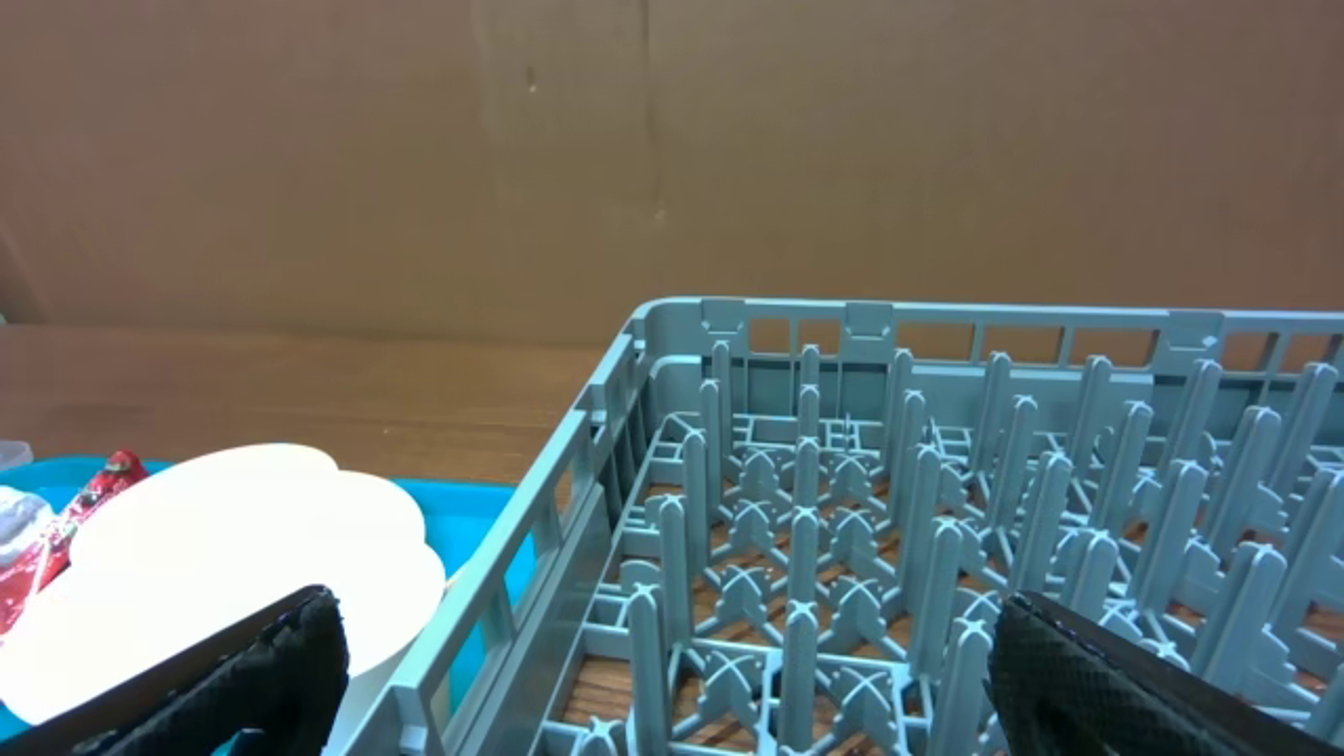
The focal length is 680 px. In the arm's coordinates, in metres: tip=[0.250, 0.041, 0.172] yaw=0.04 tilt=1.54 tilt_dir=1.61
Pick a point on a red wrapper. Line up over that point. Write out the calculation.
Red wrapper: pixel (45, 559)
Where the gripper would land: below the picture
Gap right in the picture ~ -0.337 m
Gap up in the picture ~ 0.207 m
Picture right, in the arm's axes = (cos(yaw), sin(yaw)) = (cos(0.04), sin(0.04)) = (0.999, 0.040)
Picture up, in the arm's axes = (-sin(yaw), cos(yaw)) = (-0.040, 0.999)
Move = gap right * picture right + gap up * picture up = -0.337 * (0.999, 0.040) + 0.207 * (-0.040, 0.999) = (-0.345, 0.193) m
New position = tip + move = (0.250, 0.041) + (-0.345, 0.193) = (-0.095, 0.234) m
Distance to move = sqrt((-0.345)**2 + 0.193**2) = 0.395 m
Lined up to begin with (within 0.02 m)? 0.395 >= 0.02, so no
